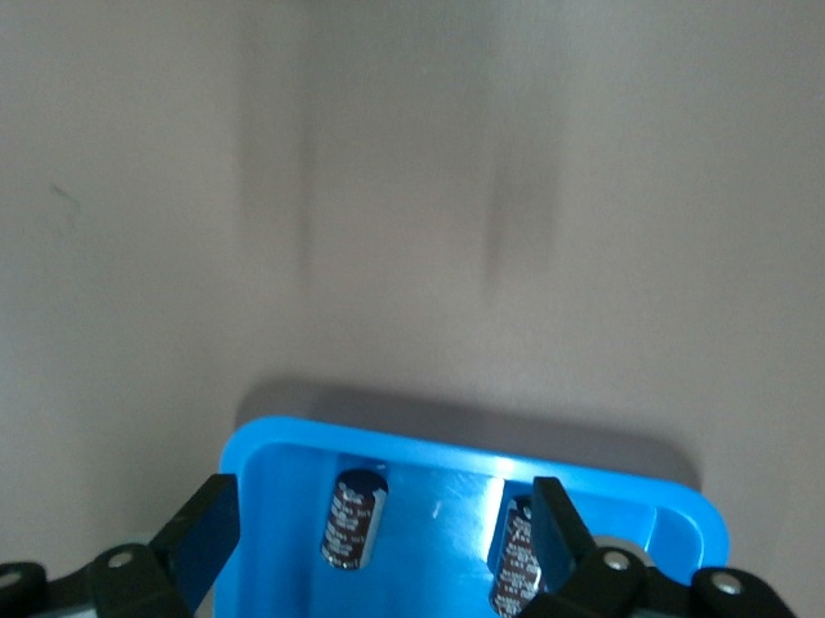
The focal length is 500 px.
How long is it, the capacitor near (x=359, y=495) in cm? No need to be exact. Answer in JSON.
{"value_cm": 5}

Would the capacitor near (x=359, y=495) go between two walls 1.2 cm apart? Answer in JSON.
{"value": false}

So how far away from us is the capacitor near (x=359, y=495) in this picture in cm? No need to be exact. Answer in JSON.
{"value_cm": 26}

